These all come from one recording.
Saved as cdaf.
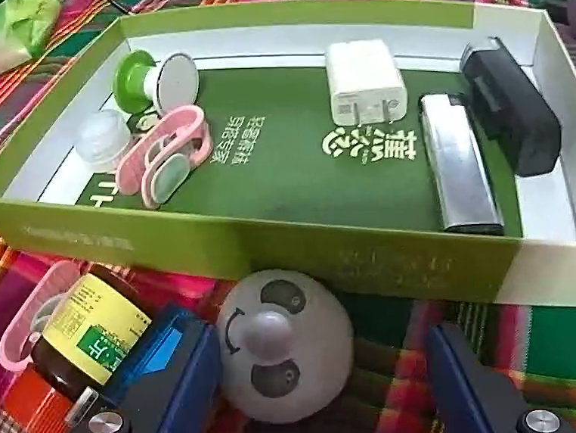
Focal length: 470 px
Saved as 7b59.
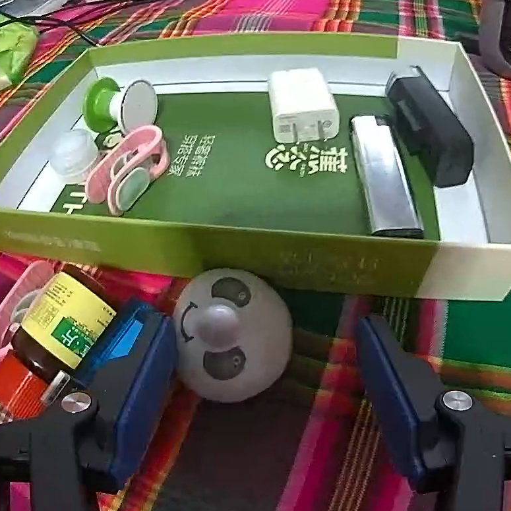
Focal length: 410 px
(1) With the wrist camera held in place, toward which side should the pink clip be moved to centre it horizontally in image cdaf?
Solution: right
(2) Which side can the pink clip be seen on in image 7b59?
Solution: left
